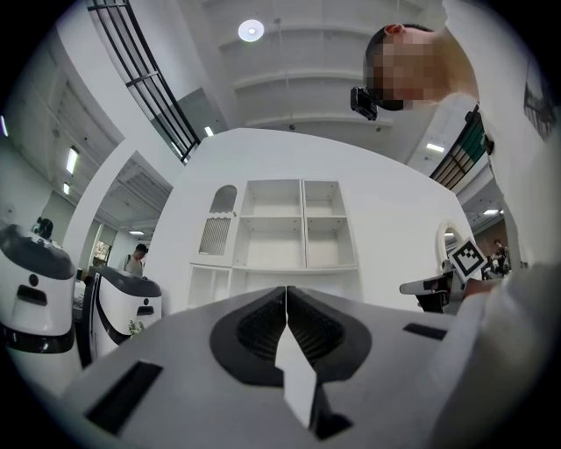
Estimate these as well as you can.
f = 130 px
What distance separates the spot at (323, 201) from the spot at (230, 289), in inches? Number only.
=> 38.3
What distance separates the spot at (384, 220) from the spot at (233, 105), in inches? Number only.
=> 185.9
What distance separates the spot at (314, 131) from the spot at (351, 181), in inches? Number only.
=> 164.0
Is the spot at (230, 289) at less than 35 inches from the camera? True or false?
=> true
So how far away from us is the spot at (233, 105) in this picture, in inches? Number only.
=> 120.0
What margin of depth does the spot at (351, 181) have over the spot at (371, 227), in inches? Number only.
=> 8.9
